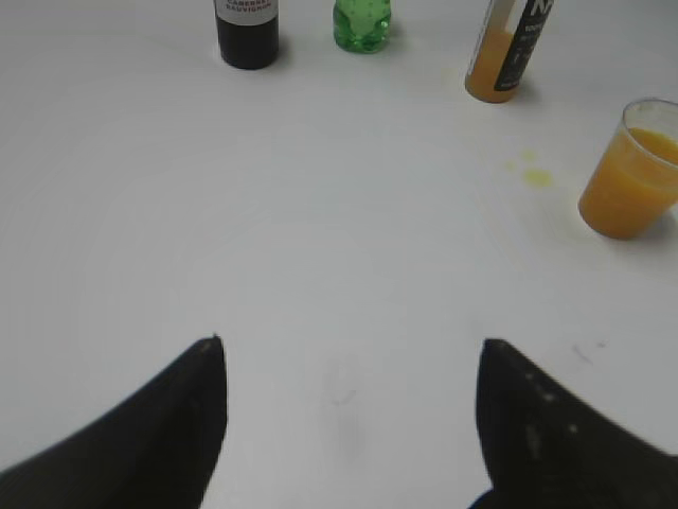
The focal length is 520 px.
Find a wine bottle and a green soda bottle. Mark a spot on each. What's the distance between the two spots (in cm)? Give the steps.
Wine bottle: at (246, 21), depth ≈ 46.6 cm
Green soda bottle: at (361, 20), depth ≈ 49.9 cm
Gap in the image plane ≈ 10.5 cm
Depth gap = 49.9 - 46.6 = 3.3 cm
Straight-line distance = sqrt(gap in the image plane^2 + depth gap^2) = sqrt(10.5^2 + 3.3^2) = 11.0 cm
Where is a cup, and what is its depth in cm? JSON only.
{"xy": [631, 188], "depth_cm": 35.8}
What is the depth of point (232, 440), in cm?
30.2
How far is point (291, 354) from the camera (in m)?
0.334
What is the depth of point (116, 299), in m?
0.355
